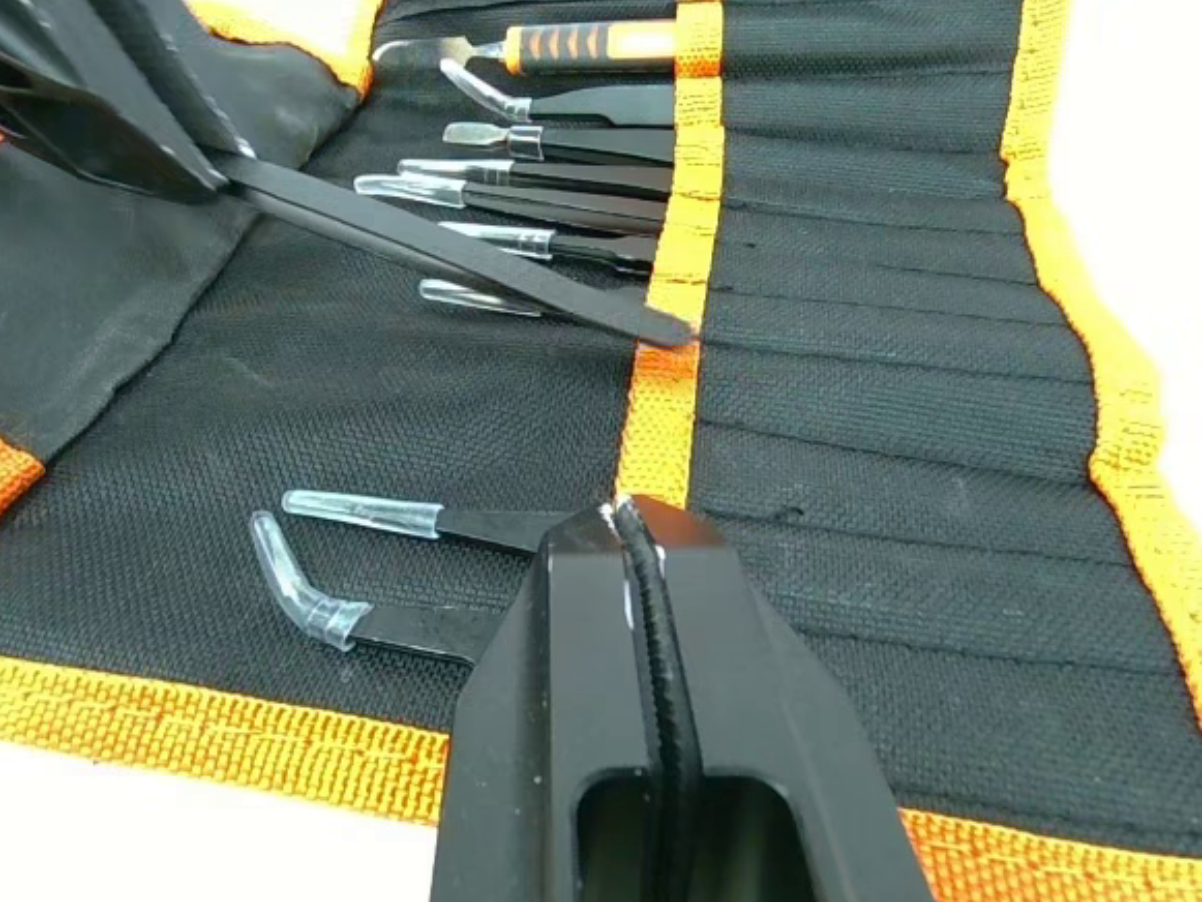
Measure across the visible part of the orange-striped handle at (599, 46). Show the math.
Actual size ≈ 3.9 cm
Opposite edges: (505, 49), (673, 45)
Apparent size = sqrt((673 - 505)^2 + (49 - 45)^2) = 168 px
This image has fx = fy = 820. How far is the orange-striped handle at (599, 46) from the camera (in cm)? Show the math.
Distance from the camera = focal length * actual size / apparent size = 820 * 3.9 / 168 = 19.0 cm
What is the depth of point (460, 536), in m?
0.111
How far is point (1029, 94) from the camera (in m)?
0.170
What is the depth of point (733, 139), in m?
0.177
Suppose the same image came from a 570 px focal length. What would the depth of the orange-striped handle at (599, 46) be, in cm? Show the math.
Distance from the camera = focal length * actual size / apparent size = 570 * 3.9 / 168 = 13.2 cm
